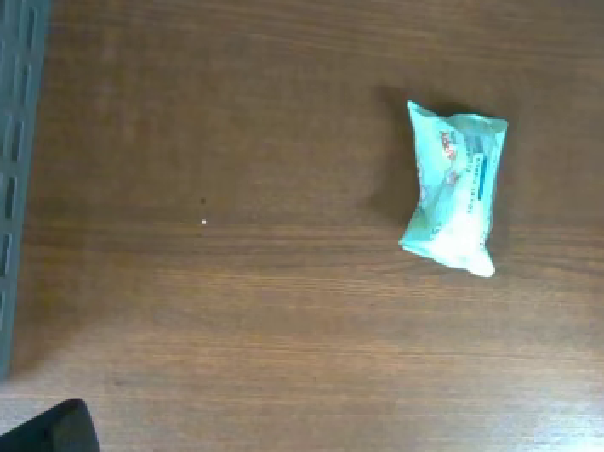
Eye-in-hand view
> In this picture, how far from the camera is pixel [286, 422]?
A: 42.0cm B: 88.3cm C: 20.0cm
A
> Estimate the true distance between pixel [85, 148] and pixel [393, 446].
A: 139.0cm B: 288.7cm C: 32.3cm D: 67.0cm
C
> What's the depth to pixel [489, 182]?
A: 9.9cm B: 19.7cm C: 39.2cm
C
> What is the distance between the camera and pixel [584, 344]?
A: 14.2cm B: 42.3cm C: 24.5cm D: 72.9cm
B
